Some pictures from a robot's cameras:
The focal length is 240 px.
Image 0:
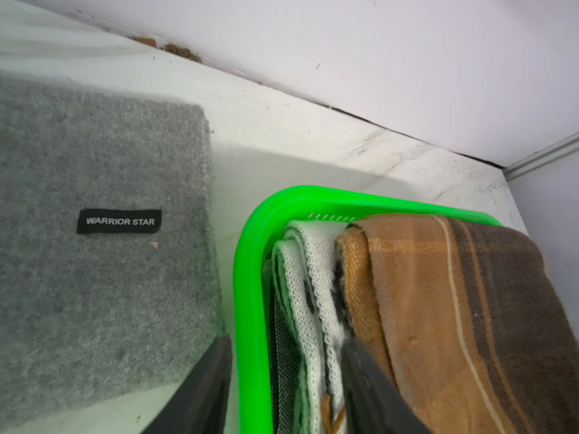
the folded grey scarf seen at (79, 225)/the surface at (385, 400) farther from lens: The folded grey scarf seen at (79, 225).
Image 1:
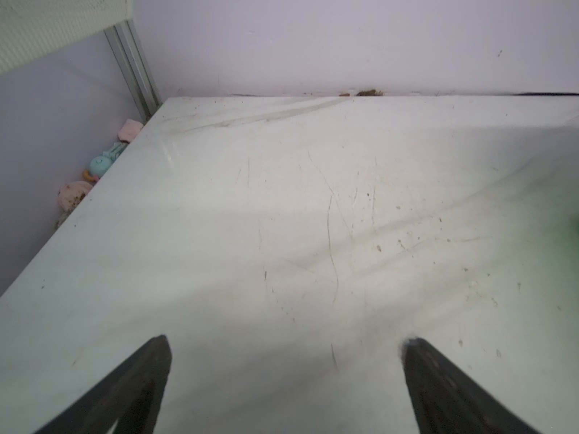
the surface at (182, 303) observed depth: 0.18 m.
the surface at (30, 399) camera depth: 0.15 m.
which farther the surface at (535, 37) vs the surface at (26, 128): The surface at (535, 37).
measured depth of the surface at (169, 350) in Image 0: 0.16 m.
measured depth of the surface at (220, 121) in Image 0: 0.29 m.
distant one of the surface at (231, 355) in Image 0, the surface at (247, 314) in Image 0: The surface at (247, 314) in Image 0.
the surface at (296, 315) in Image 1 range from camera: 0.17 m.
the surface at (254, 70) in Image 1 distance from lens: 0.39 m.
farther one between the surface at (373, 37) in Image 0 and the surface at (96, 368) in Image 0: The surface at (373, 37) in Image 0.
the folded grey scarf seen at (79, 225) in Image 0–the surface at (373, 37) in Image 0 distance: 0.35 m.
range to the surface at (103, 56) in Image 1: 0.34 m.
